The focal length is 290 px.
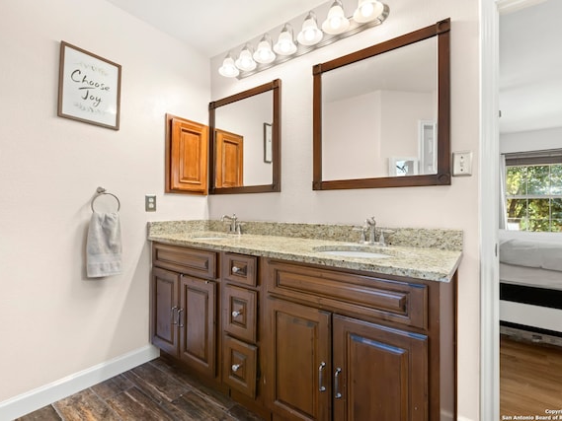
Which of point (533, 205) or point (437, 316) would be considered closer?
point (437, 316)

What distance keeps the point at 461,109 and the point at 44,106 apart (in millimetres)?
2056

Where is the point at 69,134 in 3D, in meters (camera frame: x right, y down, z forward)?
(-1.16, -0.42, 1.54)

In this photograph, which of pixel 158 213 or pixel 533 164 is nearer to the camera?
pixel 158 213

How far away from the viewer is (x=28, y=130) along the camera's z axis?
4.57ft

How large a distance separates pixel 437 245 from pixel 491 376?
1.90 ft

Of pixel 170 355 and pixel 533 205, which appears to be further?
pixel 533 205

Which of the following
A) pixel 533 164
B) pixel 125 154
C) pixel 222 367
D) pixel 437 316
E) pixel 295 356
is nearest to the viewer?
pixel 437 316

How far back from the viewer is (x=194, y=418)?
1386mm

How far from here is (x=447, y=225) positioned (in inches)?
54.5

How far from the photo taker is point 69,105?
1.53 m

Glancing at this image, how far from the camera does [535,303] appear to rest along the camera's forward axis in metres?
2.23

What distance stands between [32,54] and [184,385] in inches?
76.4

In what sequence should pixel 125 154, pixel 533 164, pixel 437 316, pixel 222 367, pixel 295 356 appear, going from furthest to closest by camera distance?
pixel 533 164, pixel 125 154, pixel 222 367, pixel 295 356, pixel 437 316

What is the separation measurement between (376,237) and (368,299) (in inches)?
23.0

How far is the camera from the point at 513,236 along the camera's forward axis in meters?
3.37

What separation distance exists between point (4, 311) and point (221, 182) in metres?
1.44

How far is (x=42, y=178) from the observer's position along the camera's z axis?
1.44 m

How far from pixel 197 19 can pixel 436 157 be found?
171cm

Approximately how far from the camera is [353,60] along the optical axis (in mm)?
1647

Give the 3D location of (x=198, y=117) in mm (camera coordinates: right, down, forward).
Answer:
(-656, -731, 2251)

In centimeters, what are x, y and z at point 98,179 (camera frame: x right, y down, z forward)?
(-108, -18, 166)

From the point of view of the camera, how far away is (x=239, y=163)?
7.08 ft
